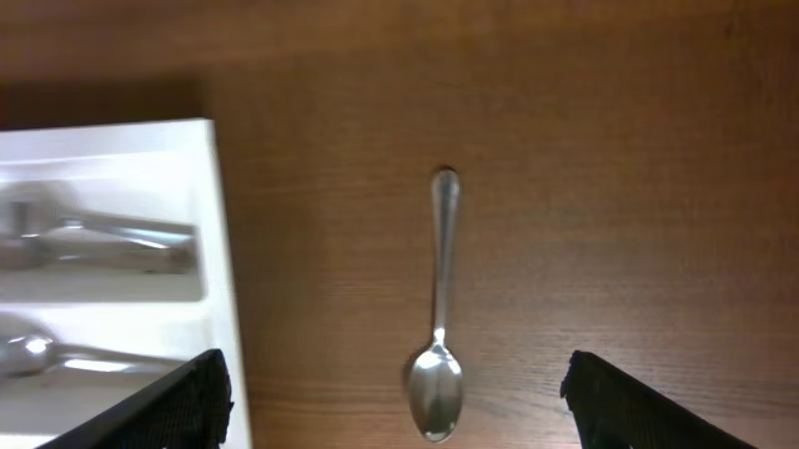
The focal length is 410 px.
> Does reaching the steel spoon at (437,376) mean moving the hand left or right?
Right.
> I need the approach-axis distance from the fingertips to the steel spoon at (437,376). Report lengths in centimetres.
15.5 cm.
